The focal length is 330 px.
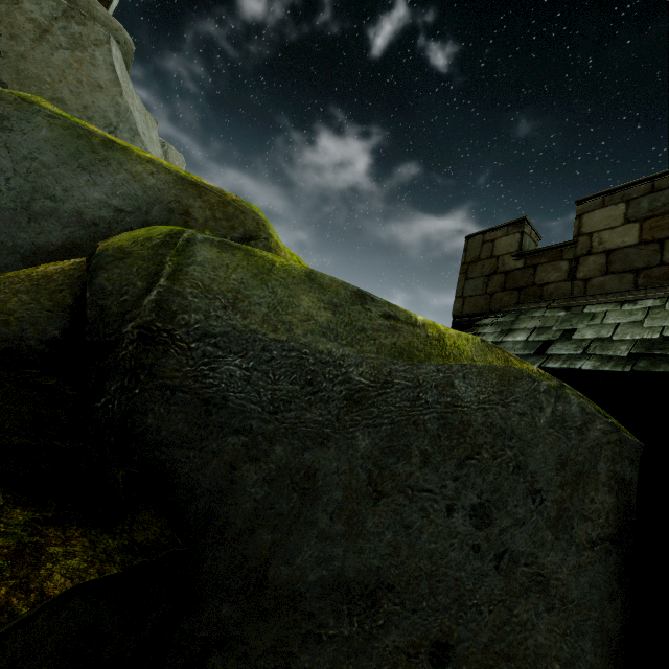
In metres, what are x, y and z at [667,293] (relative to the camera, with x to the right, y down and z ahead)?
(4.18, -0.52, 4.20)

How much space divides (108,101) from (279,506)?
1116 centimetres

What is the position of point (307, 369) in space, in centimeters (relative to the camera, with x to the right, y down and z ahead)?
(-19, 25, 239)

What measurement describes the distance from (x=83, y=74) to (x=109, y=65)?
0.76 metres

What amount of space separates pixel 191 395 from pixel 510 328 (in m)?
4.99

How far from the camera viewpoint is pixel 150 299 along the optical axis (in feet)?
6.73

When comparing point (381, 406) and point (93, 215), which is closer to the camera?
point (381, 406)

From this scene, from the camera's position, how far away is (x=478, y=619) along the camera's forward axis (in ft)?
8.32

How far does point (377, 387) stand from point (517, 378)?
1277mm

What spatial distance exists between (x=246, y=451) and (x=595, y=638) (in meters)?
3.24

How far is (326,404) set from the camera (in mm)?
2439

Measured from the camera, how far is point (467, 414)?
270 cm

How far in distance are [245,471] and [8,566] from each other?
1.19m

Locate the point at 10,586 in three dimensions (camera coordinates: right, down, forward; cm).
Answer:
(-117, 91, 121)

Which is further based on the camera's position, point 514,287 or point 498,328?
point 514,287

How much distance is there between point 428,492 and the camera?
259 cm

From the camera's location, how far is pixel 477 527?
103 inches

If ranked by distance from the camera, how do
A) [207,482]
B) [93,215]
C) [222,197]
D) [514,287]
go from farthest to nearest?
[514,287] → [222,197] → [93,215] → [207,482]

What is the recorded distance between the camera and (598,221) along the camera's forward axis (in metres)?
5.38

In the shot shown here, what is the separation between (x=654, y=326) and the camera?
12.7 ft

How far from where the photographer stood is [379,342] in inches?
106

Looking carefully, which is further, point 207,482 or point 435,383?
point 435,383

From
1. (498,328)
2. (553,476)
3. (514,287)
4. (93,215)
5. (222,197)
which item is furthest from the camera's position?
(514,287)
